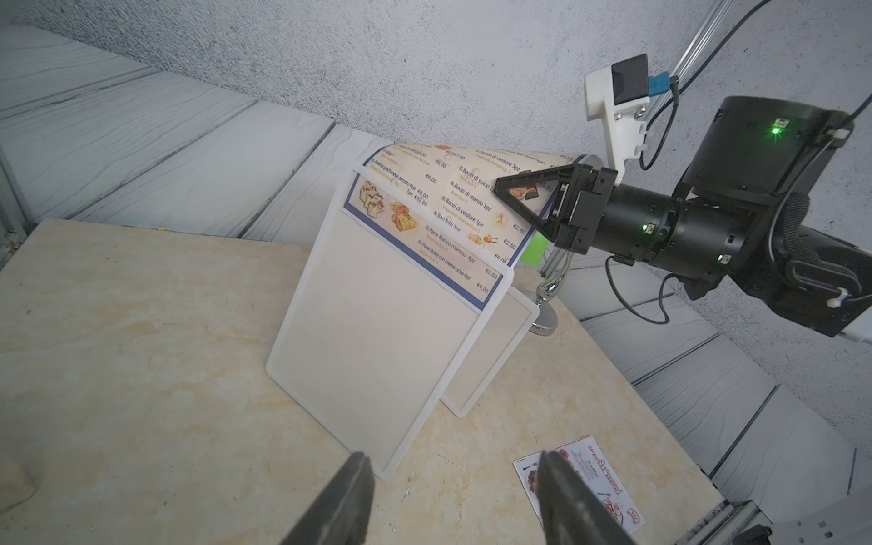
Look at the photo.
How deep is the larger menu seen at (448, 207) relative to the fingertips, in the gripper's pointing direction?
The larger menu seen at (448, 207) is 9.8in ahead.

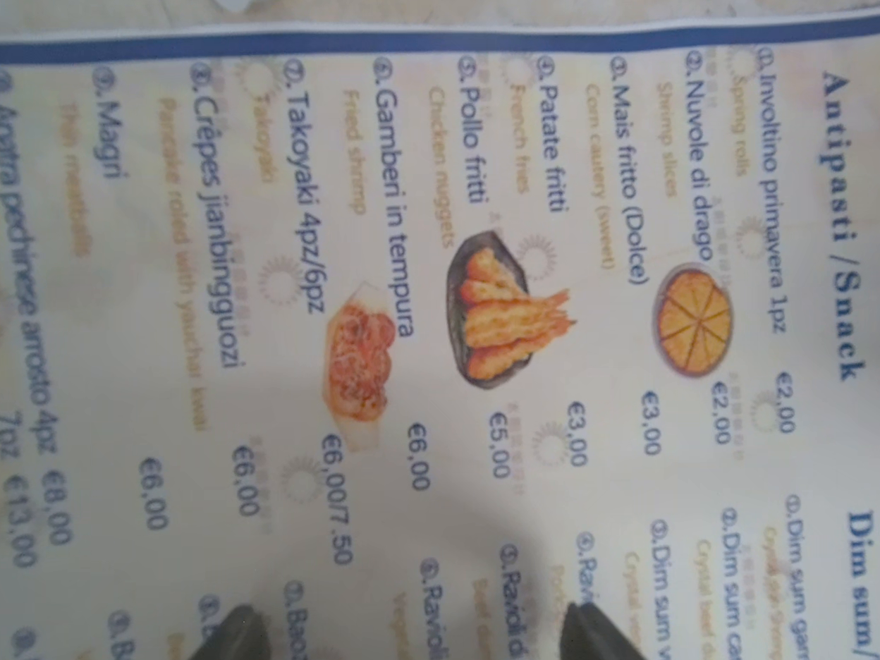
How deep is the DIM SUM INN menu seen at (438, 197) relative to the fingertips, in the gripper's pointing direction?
The DIM SUM INN menu seen at (438, 197) is 1.3in ahead.

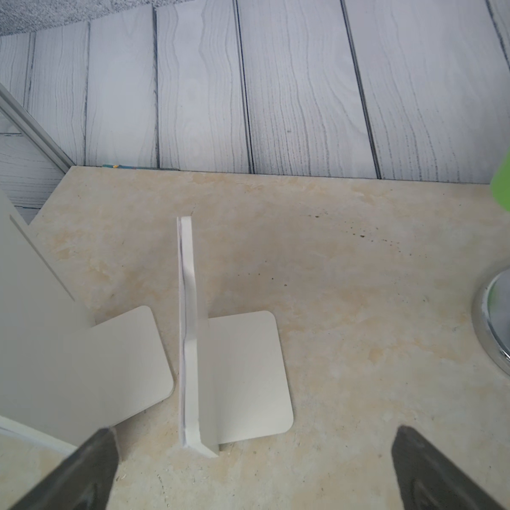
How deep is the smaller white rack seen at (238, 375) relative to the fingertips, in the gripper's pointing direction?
The smaller white rack seen at (238, 375) is 8.1in ahead.

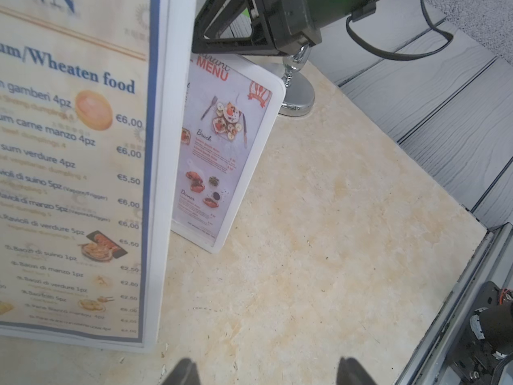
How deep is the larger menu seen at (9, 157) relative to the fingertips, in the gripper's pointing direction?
The larger menu seen at (9, 157) is 3.5in ahead.

